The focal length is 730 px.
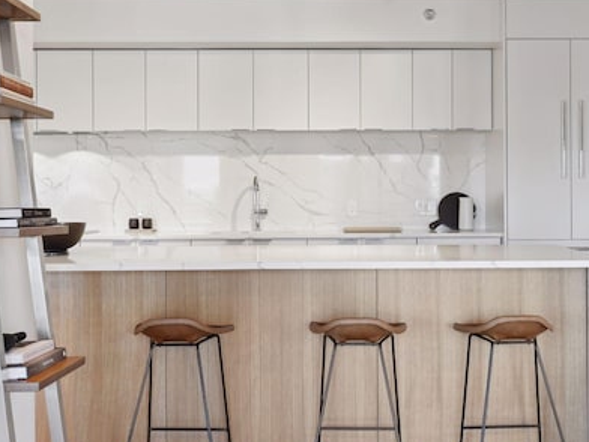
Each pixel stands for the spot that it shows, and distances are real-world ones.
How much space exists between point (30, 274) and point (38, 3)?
329cm

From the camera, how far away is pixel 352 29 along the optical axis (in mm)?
5019

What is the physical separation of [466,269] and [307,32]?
246 centimetres

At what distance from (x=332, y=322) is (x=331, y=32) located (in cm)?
275

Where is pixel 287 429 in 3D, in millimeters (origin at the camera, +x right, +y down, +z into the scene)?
(-26, 922, 3323)

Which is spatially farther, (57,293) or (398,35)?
(398,35)

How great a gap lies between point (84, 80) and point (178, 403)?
2876 mm

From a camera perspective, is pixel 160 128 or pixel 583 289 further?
pixel 160 128

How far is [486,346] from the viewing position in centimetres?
324

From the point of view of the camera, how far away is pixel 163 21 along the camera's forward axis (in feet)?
16.7

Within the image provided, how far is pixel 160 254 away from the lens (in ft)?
10.8

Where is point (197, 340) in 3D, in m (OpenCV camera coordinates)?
(-0.38, 0.47, 2.97)

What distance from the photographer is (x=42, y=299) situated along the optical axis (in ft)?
7.91

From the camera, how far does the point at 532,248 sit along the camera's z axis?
3482 millimetres

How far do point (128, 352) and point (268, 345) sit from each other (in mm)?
623

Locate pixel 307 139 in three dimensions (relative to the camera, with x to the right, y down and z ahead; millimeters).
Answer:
(100, -635, 5664)

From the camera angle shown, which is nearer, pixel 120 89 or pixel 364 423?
pixel 364 423

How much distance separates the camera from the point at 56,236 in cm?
353

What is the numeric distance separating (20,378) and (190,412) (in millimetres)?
1341

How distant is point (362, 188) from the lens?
5658mm

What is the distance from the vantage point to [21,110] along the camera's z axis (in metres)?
2.26
